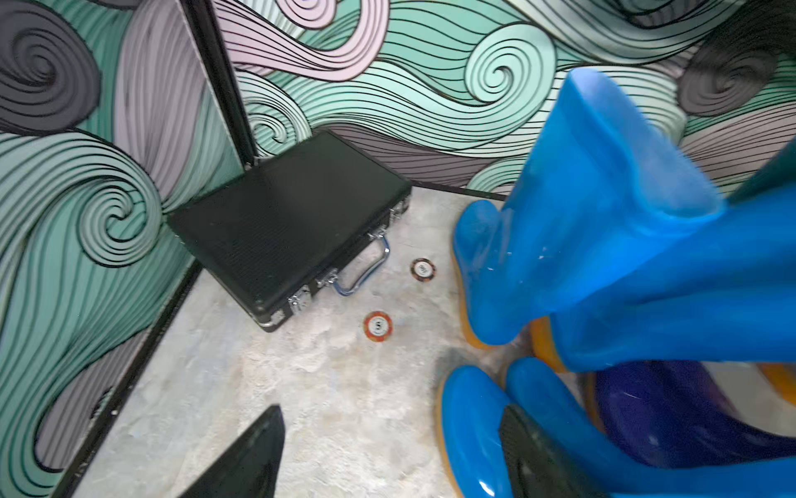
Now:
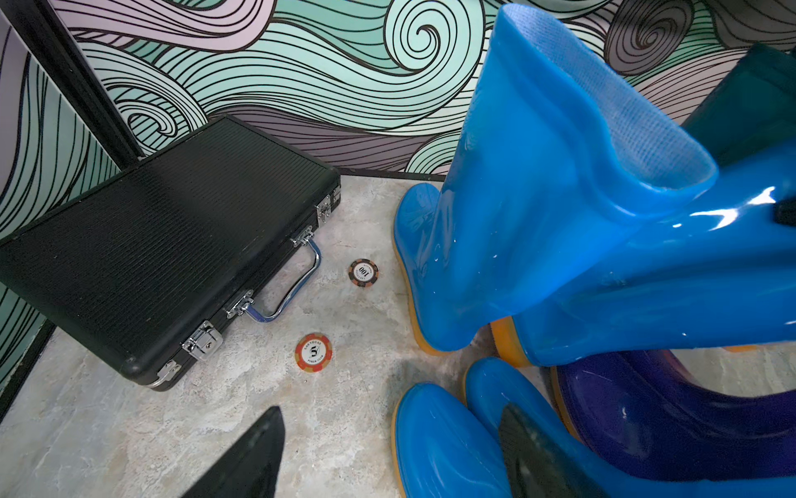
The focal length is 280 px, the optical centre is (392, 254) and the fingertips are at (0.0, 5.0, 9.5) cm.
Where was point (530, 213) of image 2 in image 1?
[575, 230]
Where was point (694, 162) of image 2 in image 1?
[706, 199]
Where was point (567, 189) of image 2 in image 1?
[604, 214]
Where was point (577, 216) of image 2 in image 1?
[609, 235]
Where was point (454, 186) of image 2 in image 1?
[514, 206]
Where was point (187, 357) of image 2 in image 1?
[288, 310]
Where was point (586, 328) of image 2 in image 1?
[612, 337]
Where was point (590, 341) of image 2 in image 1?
[616, 350]
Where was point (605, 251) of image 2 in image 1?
[628, 264]
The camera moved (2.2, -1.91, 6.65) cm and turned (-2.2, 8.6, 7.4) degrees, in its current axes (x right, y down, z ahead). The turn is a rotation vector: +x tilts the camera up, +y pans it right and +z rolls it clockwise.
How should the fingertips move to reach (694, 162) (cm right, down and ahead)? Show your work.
Match in image 1: (706, 199)
Lens distortion: small
Without the rotation = (706, 199) rotated by (2.2, -8.6, -7.4) degrees = (618, 163)
Disparity in x = 618 − 694 = -76 px
Pixels from centre = 618 − 392 = 226 px
Depth = (focal length × move right − pixels from centre × move ahead) / disparity = (280 × 2.2 − 226 × 6.65) / (-76) = (616 − 1502.9) / (-76) = -886.9 / (-76) = 11.7 cm
Right of the camera ≈ 12.6 cm
Down from the camera ≈ -3.6 cm
Offset = (right, down, depth) − fingertips = (12.6, -3.6, 11.7) − (0.0, 5.0, 9.5) = (12.6, -8.6, 2.2) cm
Is that point where the fingertips would close? no
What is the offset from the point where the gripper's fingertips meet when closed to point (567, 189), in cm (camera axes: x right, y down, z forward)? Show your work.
Match in image 1: (604, 214)
Lens distortion: small
Without the rotation = (604, 214) rotated by (2.2, -8.6, -7.4) degrees = (539, 185)
Disparity in x = 539 − 567 = -28 px
Pixels from centre = 539 − 392 = 147 px
Depth = (focal length × move right − pixels from centre × move ahead) / disparity = (280 × 2.2 − 147 × 6.65) / (-28) = (616 − 977.55) / (-28) = -361.55 / (-28) = 12.9 cm
Right of the camera ≈ 8.1 cm
Down from the camera ≈ -2.8 cm
Offset = (right, down, depth) − fingertips = (8.1, -2.8, 12.9) − (0.0, 5.0, 9.5) = (8.1, -7.8, 3.4) cm
Is that point where the fingertips would close? no
